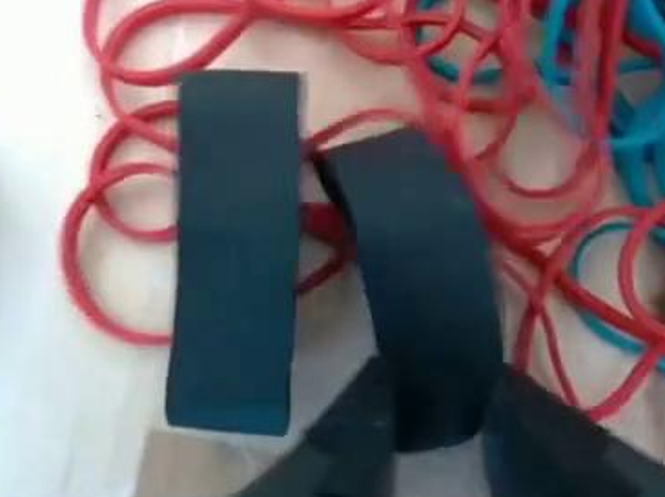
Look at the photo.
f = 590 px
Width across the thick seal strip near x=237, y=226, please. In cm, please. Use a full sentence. The real width of the thick seal strip near x=237, y=226 is roughly 1.8 cm.
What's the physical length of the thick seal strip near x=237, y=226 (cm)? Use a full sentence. In the real world, the longest dimension of the thick seal strip near x=237, y=226 is about 5.5 cm.
